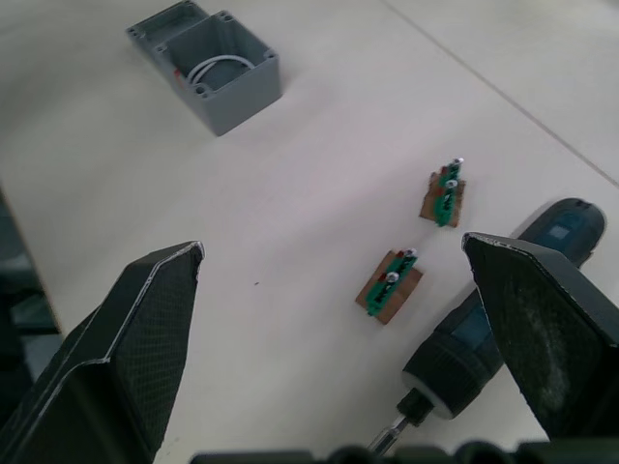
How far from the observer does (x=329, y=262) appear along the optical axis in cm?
25.6

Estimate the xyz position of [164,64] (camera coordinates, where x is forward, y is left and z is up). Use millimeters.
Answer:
(303, 116, 133)

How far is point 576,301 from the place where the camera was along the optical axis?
6.5 cm

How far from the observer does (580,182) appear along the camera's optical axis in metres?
0.27

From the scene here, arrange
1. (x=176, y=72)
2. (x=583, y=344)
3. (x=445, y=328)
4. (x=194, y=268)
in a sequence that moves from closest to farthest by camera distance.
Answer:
1. (x=583, y=344)
2. (x=194, y=268)
3. (x=445, y=328)
4. (x=176, y=72)

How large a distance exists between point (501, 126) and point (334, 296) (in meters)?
0.20

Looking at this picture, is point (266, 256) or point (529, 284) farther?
point (266, 256)

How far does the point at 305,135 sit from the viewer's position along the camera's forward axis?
1.016 ft

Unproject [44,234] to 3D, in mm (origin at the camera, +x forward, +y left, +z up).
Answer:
(283, 200, -4)

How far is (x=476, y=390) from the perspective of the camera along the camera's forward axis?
184 millimetres

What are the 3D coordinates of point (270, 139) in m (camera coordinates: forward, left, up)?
(0.310, 0.032, 0.073)

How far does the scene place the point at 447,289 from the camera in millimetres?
241

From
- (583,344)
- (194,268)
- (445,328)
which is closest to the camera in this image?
(583,344)

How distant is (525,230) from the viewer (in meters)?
0.25

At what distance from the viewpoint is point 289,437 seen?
8.22 inches

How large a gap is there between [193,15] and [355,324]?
315 mm

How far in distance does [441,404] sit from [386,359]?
0.152 feet

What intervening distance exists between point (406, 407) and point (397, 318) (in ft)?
0.17

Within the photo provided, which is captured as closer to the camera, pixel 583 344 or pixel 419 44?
pixel 583 344

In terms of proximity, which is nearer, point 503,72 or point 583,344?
point 583,344

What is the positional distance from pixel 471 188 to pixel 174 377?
251mm

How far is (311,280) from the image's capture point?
0.822 ft

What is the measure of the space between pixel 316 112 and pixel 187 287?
0.845ft
